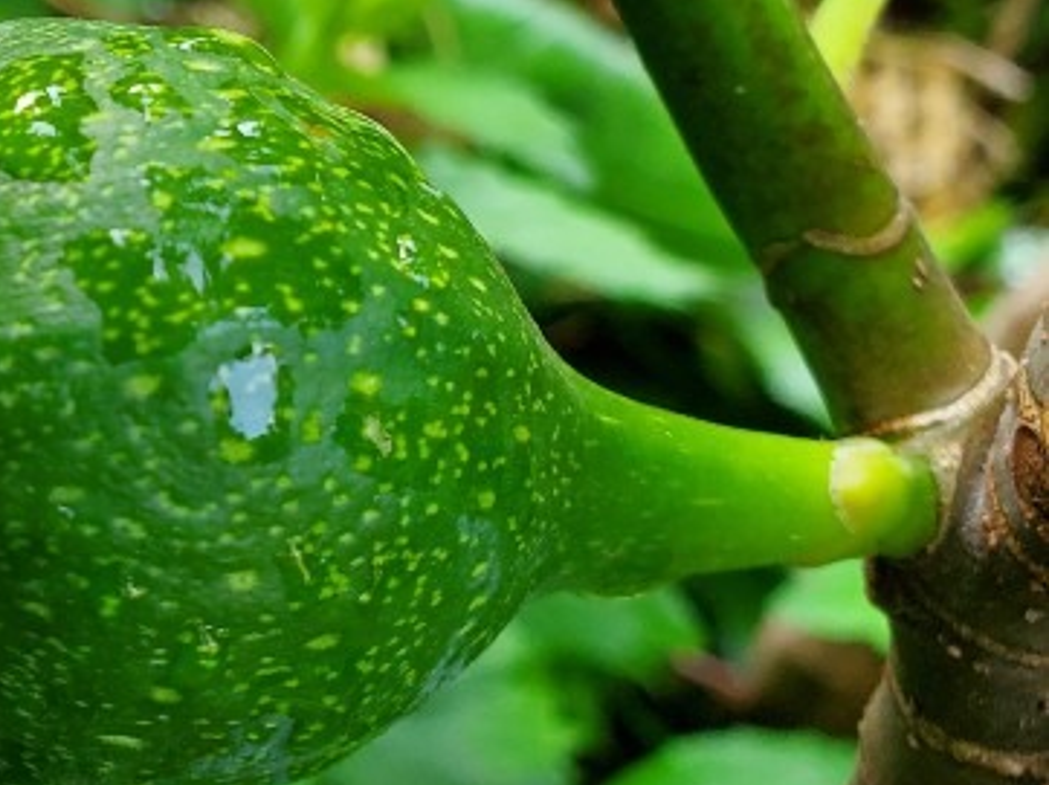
distance the fig stem at pixel 734,496 and the unripe fig at pixel 178,430
(Unit: meters) Roughly is fine. Answer in JSON. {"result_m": 0.04}
Estimate the distance that separates the point at 178,108 and the point at 966,522. (Unit: meters) Roughly is fine. Answer in JSON. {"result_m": 0.05}
Is the fig stem at pixel 734,496 less than 0.086 m out from the lens? Answer in JSON. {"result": false}
Depth of the unripe fig from the viewer, in meters? Roughly is fine. Answer in JSON. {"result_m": 0.15}
